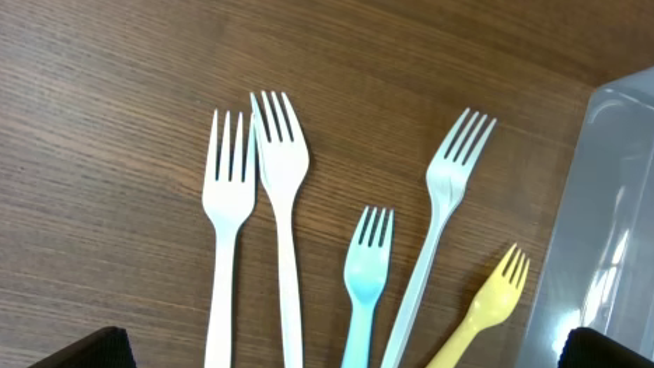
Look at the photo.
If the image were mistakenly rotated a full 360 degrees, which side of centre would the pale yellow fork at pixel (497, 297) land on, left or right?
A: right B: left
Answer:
A: right
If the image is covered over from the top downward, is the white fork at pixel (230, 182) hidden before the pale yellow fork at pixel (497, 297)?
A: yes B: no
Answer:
A: yes
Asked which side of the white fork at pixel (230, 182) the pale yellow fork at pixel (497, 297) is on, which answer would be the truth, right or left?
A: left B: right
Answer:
B: right
